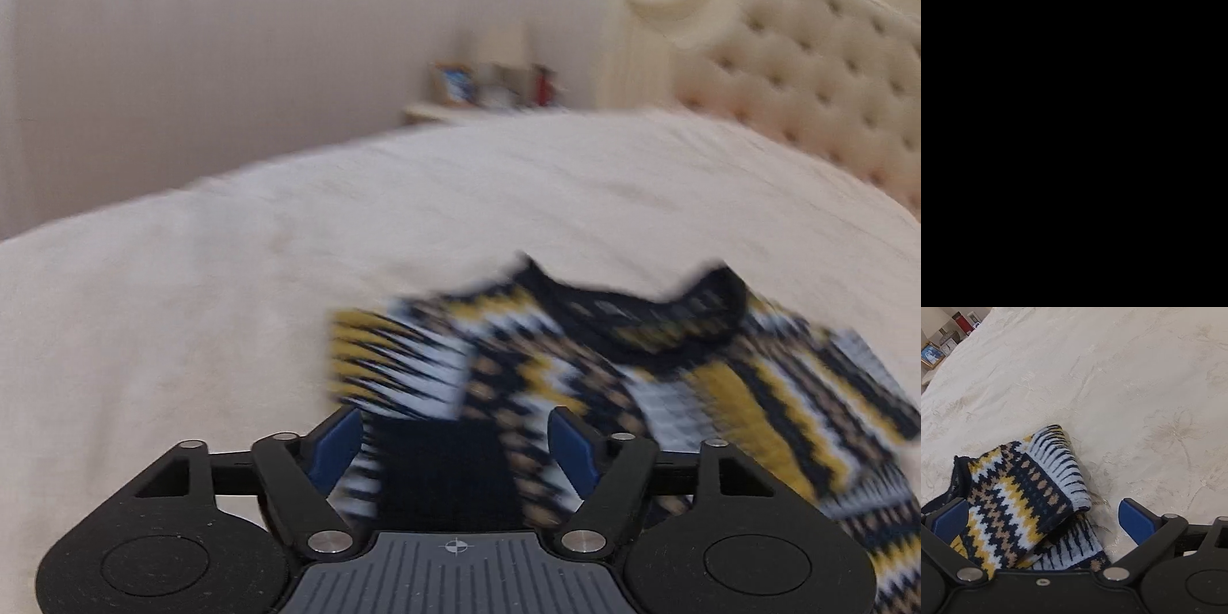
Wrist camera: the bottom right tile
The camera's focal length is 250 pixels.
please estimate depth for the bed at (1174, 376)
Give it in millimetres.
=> 269 mm.
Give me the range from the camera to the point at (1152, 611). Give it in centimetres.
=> 4.6 cm.
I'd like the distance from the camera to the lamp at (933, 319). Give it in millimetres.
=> 1050 mm.
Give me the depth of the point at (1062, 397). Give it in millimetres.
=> 346 mm.
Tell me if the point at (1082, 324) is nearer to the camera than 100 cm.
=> Yes.
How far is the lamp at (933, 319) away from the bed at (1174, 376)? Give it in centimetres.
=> 136.7 cm.
